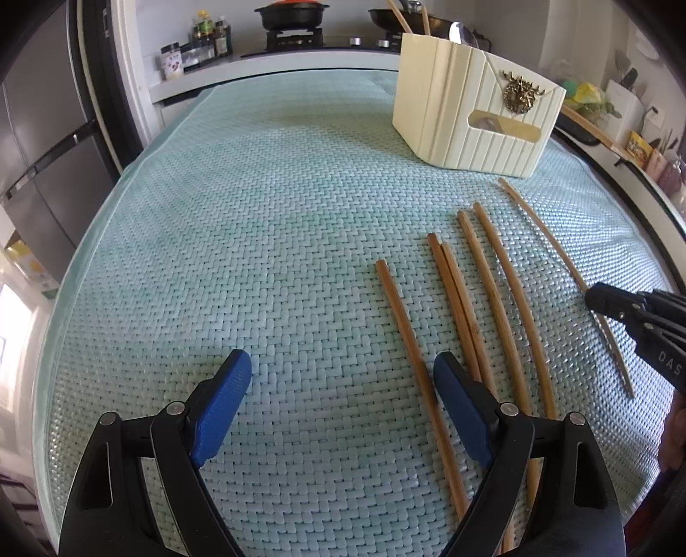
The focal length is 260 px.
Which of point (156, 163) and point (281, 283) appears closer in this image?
point (281, 283)

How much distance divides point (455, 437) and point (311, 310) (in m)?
0.095

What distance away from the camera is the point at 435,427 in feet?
0.327

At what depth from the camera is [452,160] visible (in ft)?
0.700

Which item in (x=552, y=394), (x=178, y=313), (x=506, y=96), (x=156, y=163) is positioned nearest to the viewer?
(x=552, y=394)

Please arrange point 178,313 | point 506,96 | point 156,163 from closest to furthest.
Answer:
point 178,313, point 506,96, point 156,163

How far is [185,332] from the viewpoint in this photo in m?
0.125

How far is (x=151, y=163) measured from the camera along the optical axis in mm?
237

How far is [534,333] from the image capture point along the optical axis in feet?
0.397

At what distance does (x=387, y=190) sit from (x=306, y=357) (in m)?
0.141

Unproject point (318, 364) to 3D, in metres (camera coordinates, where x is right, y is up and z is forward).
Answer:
(-0.010, -0.037, 0.119)

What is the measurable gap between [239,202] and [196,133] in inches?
8.32

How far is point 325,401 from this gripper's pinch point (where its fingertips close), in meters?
0.029

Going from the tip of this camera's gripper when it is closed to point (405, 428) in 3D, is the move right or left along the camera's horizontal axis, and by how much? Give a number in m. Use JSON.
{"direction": "right", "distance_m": 0.029}

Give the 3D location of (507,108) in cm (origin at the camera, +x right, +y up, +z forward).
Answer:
(14.9, 15.7, 16.2)

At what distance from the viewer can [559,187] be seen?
236 millimetres

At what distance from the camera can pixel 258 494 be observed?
8.2 centimetres

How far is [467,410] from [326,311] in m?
0.084

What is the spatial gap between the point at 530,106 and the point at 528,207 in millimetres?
100

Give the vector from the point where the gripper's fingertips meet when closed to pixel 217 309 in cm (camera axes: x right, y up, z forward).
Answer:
(-6.7, 2.1, 0.3)

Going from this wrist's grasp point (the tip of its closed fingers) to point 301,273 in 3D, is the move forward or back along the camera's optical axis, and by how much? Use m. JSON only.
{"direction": "forward", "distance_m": 0.019}

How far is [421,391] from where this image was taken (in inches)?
4.37

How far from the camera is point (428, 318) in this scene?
5.27 inches

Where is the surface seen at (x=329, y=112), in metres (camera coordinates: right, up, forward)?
(-0.015, 0.230, 0.304)

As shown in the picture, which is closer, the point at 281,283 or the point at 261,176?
the point at 281,283

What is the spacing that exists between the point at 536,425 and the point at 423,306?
0.087 metres

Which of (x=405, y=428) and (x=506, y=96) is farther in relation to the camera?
(x=506, y=96)
